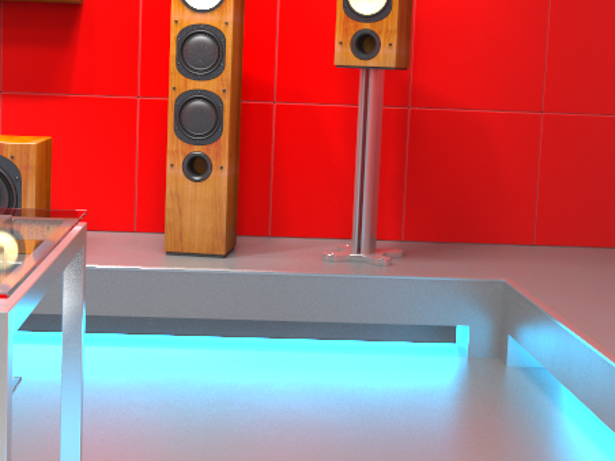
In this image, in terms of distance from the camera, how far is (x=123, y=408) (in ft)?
10.1

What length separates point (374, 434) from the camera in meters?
2.95

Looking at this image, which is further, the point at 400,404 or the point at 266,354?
the point at 266,354

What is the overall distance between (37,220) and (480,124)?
329 centimetres

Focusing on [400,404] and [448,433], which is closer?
[448,433]

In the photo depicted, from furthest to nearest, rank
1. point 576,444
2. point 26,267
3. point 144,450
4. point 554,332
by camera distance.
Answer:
point 554,332, point 576,444, point 144,450, point 26,267

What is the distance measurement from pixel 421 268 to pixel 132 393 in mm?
1138

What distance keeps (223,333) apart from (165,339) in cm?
20

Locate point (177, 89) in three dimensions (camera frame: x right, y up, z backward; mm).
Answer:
(-421, 459, -3893)

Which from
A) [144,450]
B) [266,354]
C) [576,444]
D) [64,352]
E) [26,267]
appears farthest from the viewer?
[266,354]

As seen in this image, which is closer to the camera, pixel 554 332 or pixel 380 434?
pixel 380 434

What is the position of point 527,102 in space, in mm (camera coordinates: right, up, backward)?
(817, 476, -4500)

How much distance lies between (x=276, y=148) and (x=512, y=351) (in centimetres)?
125

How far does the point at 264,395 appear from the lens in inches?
128

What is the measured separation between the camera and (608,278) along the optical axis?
12.8ft

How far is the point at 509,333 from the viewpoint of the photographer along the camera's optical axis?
12.1ft

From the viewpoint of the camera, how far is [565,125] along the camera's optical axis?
4.52 meters

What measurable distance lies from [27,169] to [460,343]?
1.49 metres

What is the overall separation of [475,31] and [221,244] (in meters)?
1.29

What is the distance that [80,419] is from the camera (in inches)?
58.9

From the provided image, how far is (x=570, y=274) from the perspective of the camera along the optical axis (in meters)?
3.94

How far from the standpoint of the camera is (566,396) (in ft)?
11.1

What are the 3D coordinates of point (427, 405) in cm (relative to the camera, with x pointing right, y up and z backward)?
(32, -47, -322)
